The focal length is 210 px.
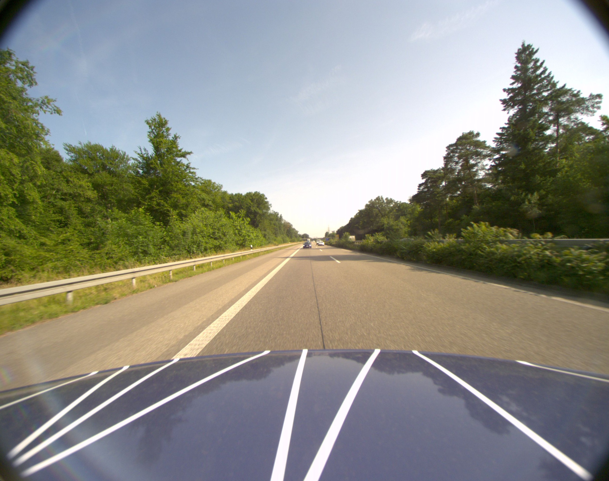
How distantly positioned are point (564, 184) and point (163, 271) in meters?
40.5

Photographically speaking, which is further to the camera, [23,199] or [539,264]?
[23,199]

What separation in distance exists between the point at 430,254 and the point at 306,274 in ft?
23.5

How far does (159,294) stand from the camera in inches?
287

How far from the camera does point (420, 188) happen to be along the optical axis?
2284 inches

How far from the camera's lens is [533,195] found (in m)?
31.8

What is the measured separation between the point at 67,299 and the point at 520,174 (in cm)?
4938

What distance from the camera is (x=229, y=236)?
2279cm

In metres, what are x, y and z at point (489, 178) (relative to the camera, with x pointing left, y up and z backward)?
(-35.72, 12.59, -41.56)

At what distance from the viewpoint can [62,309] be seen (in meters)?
5.34

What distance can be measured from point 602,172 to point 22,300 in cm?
4220

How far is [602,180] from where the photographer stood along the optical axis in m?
22.5

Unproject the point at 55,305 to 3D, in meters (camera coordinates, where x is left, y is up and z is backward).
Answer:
(6.56, -1.63, -5.61)

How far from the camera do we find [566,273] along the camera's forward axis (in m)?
5.73

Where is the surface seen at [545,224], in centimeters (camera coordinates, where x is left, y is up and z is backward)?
(-3687, 276, -3285)

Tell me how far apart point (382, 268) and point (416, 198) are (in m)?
52.5

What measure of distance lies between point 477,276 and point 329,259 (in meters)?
10.8

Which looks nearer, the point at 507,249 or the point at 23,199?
the point at 507,249

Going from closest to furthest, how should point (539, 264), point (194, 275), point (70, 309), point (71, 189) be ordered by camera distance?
1. point (70, 309)
2. point (539, 264)
3. point (194, 275)
4. point (71, 189)

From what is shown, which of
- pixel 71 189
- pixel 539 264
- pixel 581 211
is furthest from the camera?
pixel 71 189

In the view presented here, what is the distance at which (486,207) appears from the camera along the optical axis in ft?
124

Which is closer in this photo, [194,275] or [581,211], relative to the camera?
[194,275]

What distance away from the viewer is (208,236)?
20318 millimetres
